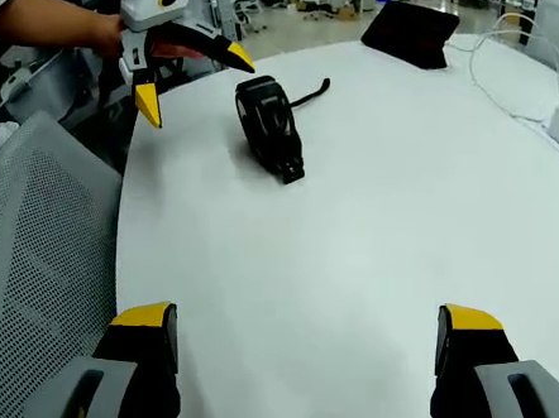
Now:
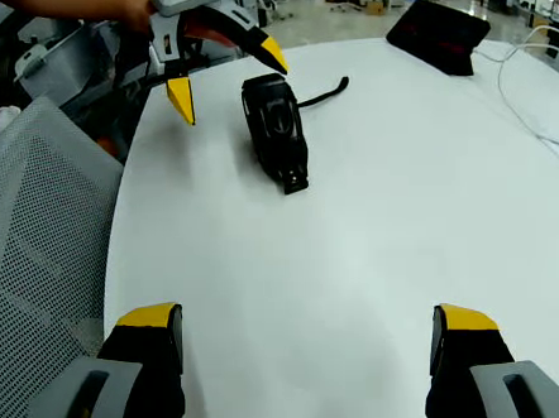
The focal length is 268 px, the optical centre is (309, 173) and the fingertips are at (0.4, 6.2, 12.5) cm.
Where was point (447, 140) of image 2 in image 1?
[427, 126]
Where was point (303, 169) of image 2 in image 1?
[298, 160]
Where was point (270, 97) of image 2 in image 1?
[263, 96]
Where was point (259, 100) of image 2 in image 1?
[254, 99]
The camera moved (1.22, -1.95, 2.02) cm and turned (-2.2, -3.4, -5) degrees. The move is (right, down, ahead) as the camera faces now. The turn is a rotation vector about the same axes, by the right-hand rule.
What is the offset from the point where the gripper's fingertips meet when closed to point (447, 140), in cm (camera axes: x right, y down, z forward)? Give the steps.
Same point in image 1: (427, 126)
Lens distortion: noticeable, but triangulation still works here
With the camera's turn undone = (427, 126) rotated by (2.2, 3.4, 5) degrees = (452, 125)
Disparity in y = 125 - 140 = -15 px
Pixels from centre = 125 - 173 = -48 px
Depth = (focal length × move down - pixels from centre × move ahead) / disparity = (268 × (-1.95) - (-48) × 2.02) / (-15) = (-522.6 - (-96.96)) / (-15) = -425.64 / (-15) = 28.4 cm
Right of the camera ≈ 16.2 cm
Down from the camera ≈ -3.8 cm
Offset = (right, down, depth) - fingertips = (16.2, -3.8, 28.4) - (0.4, 6.2, 12.5) = (15.8, -10.0, 15.9) cm
If I closed now, would that point be between the fingertips? no
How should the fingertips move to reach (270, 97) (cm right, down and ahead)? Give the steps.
Same point in image 1: (263, 96)
Lens distortion: small
With the camera's turn undone = (263, 96) rotated by (2.2, 3.4, 5) degrees = (286, 82)
Disparity in x = 286 - 270 = 16 px
Pixels from centre = 286 - 309 = -23 px
Depth = (focal length × move right - pixels from centre × move ahead) / disparity = (268 × 1.22 - (-23) × 2.02) / 16 = (326.96 - (-46.46)) / 16 = 373.42 / 16 = 23.3 cm
Right of the camera ≈ -3.6 cm
Down from the camera ≈ -6.9 cm
Offset = (right, down, depth) - fingertips = (-3.6, -6.9, 23.3) - (0.4, 6.2, 12.5) = (-4.0, -13.1, 10.8) cm
If I closed now, would that point be between the fingertips? no
